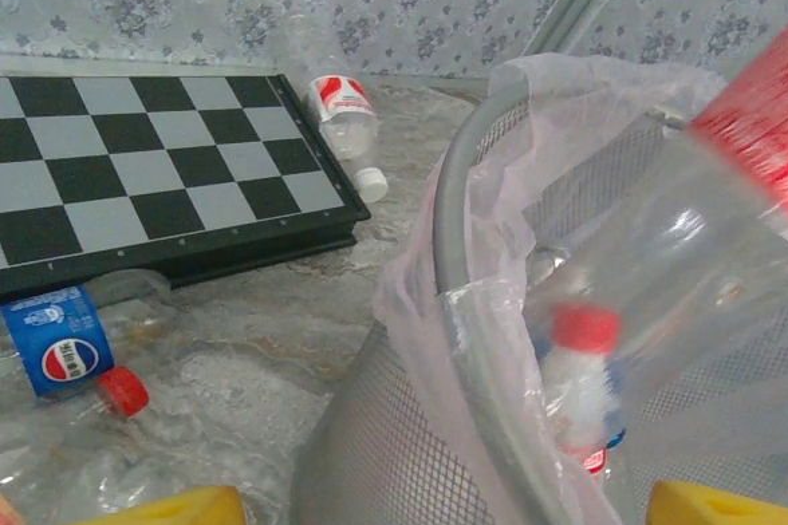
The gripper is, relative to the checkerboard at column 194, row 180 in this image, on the right.
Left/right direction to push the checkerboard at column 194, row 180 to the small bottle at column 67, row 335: left.
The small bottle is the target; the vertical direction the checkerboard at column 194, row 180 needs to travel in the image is down.
